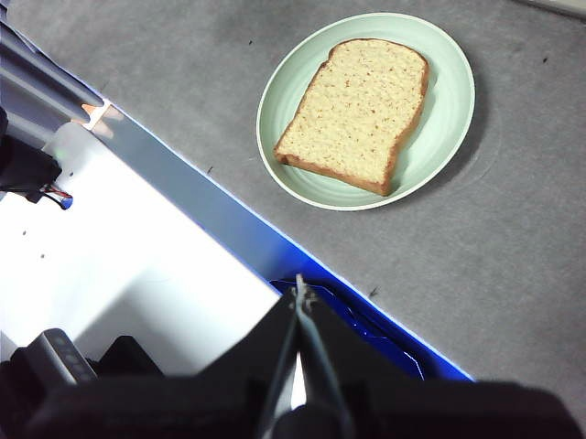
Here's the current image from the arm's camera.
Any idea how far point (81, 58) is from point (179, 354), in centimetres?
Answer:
43.5
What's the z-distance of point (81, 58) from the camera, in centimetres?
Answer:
57.0
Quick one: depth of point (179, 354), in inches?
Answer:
15.4
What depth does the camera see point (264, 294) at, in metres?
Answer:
0.381
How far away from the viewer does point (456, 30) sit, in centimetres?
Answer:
39.0
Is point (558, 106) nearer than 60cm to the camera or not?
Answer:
Yes
